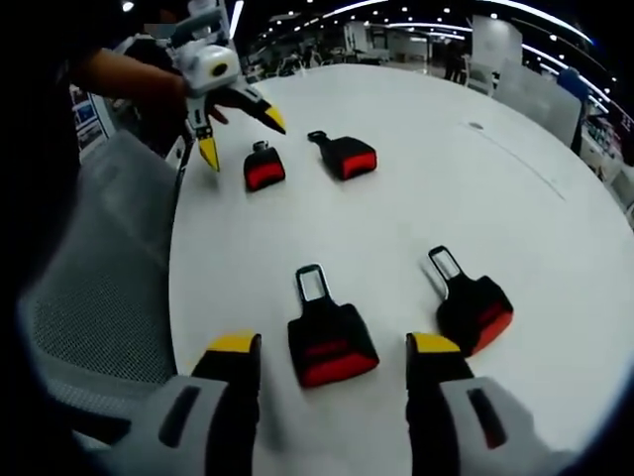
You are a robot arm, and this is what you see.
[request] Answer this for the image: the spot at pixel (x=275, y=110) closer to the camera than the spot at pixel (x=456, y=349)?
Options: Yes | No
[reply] No
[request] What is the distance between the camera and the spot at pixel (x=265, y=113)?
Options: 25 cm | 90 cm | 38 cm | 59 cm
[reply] 25 cm
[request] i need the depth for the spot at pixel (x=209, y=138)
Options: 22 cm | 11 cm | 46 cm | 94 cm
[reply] 22 cm
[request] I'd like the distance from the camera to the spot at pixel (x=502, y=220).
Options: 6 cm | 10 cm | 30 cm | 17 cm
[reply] 17 cm
